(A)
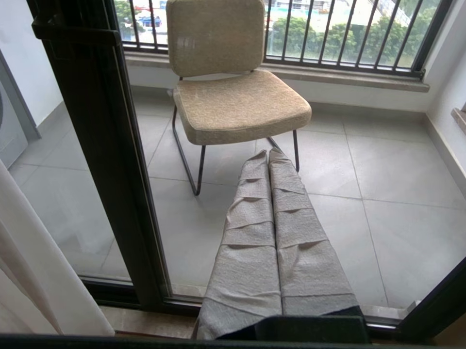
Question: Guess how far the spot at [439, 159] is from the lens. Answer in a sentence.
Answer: Measured from the camera, the spot at [439, 159] is 6.0 feet away.

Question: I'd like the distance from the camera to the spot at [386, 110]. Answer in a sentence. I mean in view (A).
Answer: In camera coordinates, the spot at [386, 110] has a depth of 7.0 feet.

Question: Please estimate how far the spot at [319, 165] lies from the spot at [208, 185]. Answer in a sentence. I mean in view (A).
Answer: From the spot at [319, 165] to the spot at [208, 185] it is 2.1 feet.

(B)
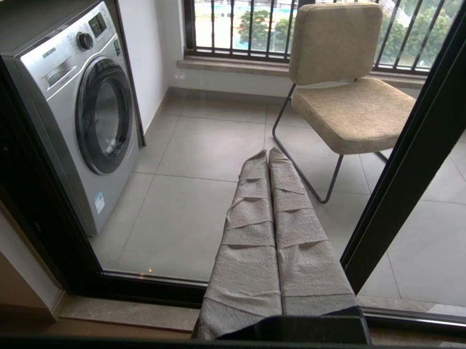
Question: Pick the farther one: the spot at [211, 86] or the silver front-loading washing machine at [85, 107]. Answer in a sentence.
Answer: Depth comparison of the spot at [211, 86] and the silver front-loading washing machine at [85, 107]: the farther is the spot at [211, 86].

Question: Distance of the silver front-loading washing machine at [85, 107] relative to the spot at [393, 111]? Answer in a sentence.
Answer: A straight line from the spot at [393, 111] to the silver front-loading washing machine at [85, 107] would be 4.5 feet long.

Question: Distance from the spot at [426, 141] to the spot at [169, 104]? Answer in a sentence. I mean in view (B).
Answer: Measured point to point, the spot at [169, 104] and the spot at [426, 141] are 5.9 feet apart.

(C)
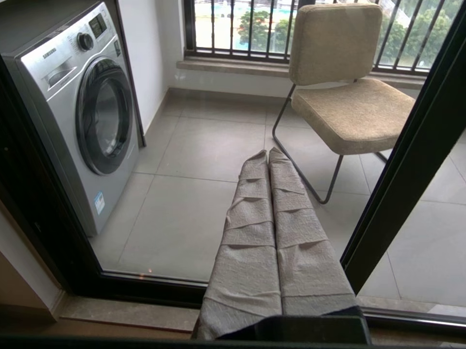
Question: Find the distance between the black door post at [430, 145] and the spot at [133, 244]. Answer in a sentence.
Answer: A string stretched from the black door post at [430, 145] to the spot at [133, 244] would measure 4.0 feet.

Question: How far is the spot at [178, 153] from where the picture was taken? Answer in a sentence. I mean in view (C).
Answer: Along the camera's viewing axis, the spot at [178, 153] is 6.0 feet out.

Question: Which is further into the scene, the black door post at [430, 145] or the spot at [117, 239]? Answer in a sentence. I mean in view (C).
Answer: Of the pair the black door post at [430, 145] and the spot at [117, 239], the one farther out is the spot at [117, 239].

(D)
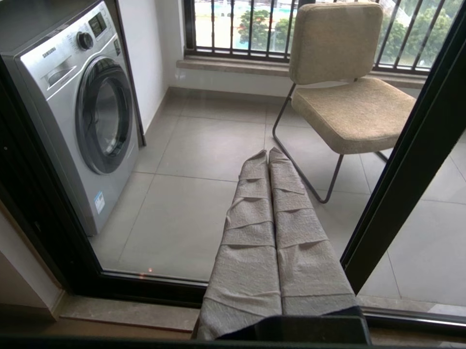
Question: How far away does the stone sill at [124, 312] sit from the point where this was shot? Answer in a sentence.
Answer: Relative to the camera, the stone sill at [124, 312] sits at a depth of 3.7 feet.

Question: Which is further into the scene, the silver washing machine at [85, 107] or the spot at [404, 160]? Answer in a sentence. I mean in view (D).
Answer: Looking at the silver washing machine at [85, 107] and the spot at [404, 160], the one further back is the silver washing machine at [85, 107].

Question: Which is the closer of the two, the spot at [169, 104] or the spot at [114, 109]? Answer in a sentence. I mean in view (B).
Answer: Measured from the camera, the closer of the spot at [169, 104] and the spot at [114, 109] is the spot at [114, 109].

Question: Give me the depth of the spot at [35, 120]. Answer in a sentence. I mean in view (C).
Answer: The distance between the lens and the spot at [35, 120] is 3.0 feet.

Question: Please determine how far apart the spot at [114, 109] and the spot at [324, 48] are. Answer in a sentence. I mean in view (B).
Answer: Measured in 3D, the distance from the spot at [114, 109] to the spot at [324, 48] is 3.5 feet.

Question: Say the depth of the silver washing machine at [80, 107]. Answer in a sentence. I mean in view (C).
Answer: Along the camera's viewing axis, the silver washing machine at [80, 107] is 3.6 feet out.

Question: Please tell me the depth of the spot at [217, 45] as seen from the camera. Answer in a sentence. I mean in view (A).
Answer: The image puts the spot at [217, 45] at a depth of 5.4 feet.

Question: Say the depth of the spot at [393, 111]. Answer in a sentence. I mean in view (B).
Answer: The camera is separated from the spot at [393, 111] by 5.0 feet.

